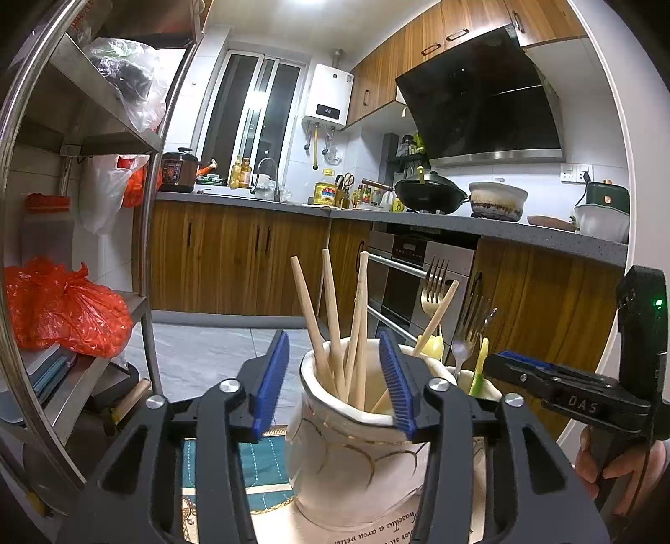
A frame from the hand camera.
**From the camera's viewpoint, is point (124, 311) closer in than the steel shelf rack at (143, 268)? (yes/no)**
Yes

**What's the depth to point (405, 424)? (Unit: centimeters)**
The camera is 7.2 centimeters from point (405, 424).

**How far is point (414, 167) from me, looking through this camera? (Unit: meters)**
Point (414, 167) sits about 1.618 meters away.

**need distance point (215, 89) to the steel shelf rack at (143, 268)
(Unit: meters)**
I get 1.950 meters.

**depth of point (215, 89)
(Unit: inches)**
63.6 inches.

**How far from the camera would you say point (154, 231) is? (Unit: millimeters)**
Roughly 1185 millimeters from the viewpoint.

